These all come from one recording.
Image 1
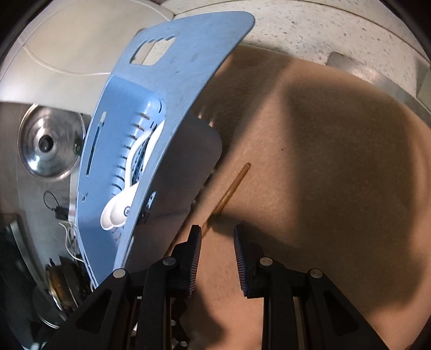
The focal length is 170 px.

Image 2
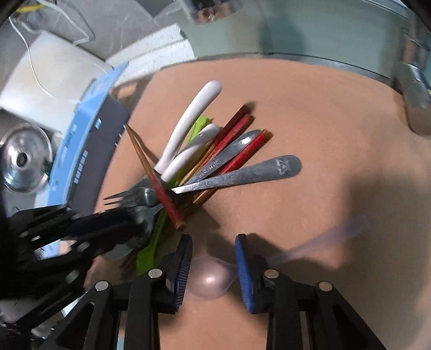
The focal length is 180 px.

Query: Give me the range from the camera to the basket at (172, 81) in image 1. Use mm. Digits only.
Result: 69
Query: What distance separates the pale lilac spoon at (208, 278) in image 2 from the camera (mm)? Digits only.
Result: 115
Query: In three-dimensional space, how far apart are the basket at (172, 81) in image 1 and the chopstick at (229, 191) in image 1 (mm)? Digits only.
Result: 84
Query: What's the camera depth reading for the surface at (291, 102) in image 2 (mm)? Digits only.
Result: 142
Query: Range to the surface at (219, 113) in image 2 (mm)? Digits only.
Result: 175
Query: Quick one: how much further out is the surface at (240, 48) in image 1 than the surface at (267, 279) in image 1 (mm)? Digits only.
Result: 61
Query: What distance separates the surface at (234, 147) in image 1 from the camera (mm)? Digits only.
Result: 124
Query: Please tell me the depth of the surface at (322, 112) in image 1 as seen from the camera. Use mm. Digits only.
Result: 81
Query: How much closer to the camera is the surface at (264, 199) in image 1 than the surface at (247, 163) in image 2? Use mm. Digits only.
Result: 37
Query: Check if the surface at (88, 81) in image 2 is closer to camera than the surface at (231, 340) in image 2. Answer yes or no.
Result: No
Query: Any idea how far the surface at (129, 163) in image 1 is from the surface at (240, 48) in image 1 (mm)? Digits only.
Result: 184
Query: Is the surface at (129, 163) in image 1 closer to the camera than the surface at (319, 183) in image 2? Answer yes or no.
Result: No
